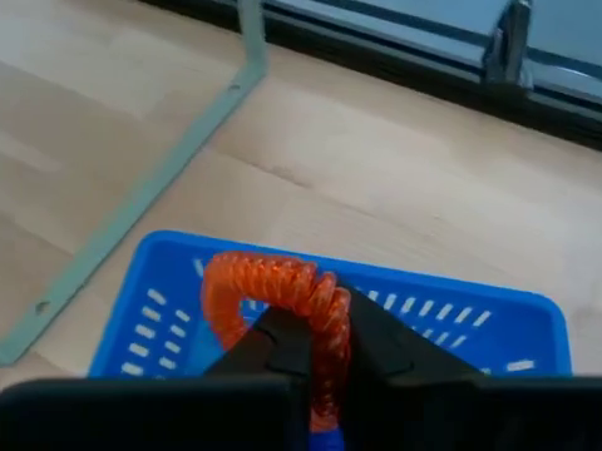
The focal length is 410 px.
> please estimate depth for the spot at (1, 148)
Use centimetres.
The spot at (1, 148) lies at roughly 24 cm from the camera.
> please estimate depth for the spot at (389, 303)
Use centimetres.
The spot at (389, 303) lies at roughly 16 cm from the camera.
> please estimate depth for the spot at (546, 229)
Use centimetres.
The spot at (546, 229) lies at roughly 22 cm from the camera.
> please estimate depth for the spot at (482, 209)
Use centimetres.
The spot at (482, 209) lies at roughly 22 cm from the camera.
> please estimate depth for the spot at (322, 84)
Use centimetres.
The spot at (322, 84) lies at roughly 27 cm from the camera.
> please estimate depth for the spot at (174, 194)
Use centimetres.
The spot at (174, 194) lies at roughly 22 cm from the camera.
